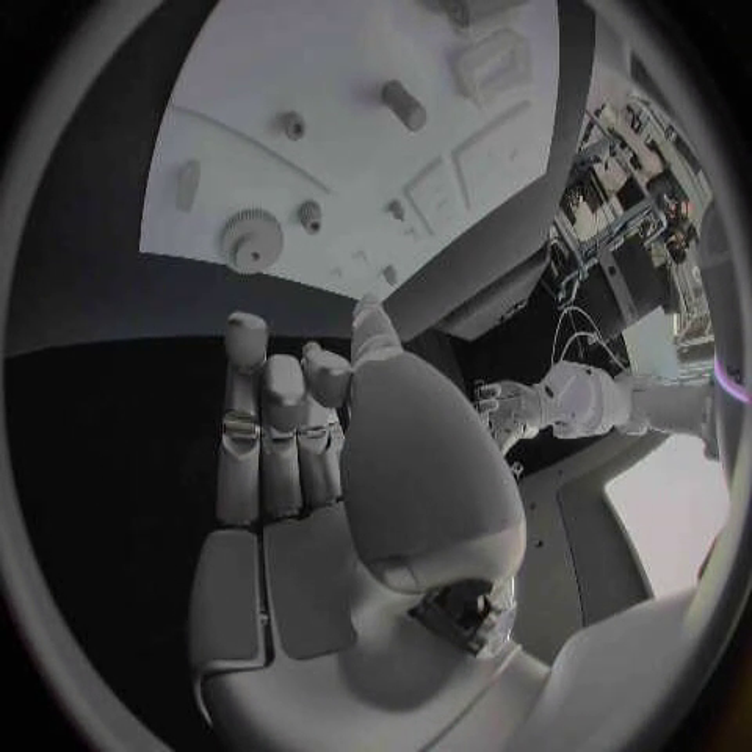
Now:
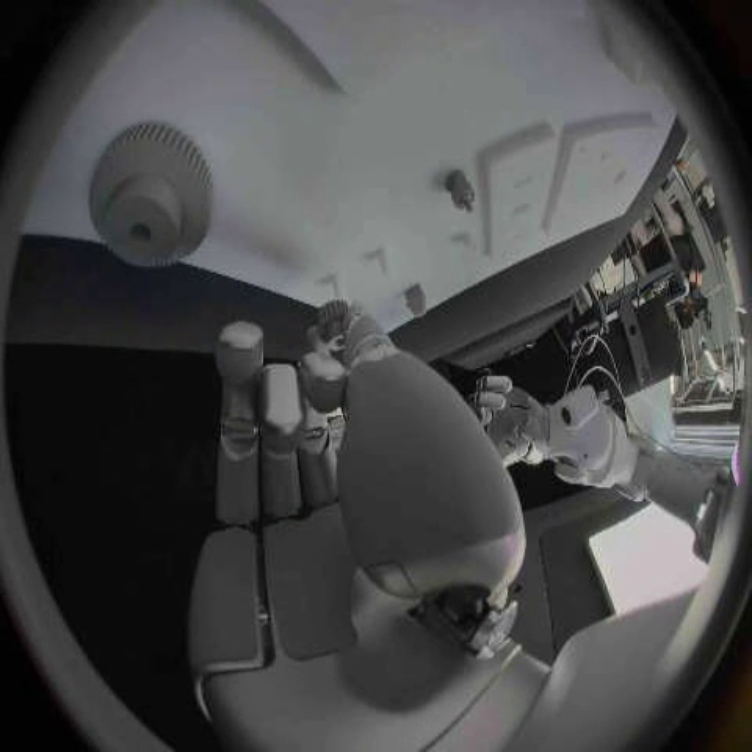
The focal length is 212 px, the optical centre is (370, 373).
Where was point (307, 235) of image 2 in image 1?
[322, 250]
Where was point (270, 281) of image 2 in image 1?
[302, 278]
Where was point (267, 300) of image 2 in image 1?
[298, 290]
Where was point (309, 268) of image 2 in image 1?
[323, 267]
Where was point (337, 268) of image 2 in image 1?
[339, 265]
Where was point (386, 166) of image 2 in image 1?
[357, 211]
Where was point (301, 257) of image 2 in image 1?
[319, 262]
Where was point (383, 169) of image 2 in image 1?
[355, 213]
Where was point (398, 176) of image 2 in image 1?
[364, 213]
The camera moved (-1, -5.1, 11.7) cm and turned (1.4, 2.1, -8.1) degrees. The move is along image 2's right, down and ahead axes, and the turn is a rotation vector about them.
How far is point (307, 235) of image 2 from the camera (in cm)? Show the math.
In image 1: (322, 250)
Lens distortion: too large to triangulate
Depth: about 11.5 cm
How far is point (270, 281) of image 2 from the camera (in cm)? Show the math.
In image 1: (302, 278)
Lens distortion: too large to triangulate
Depth: about 13.8 cm
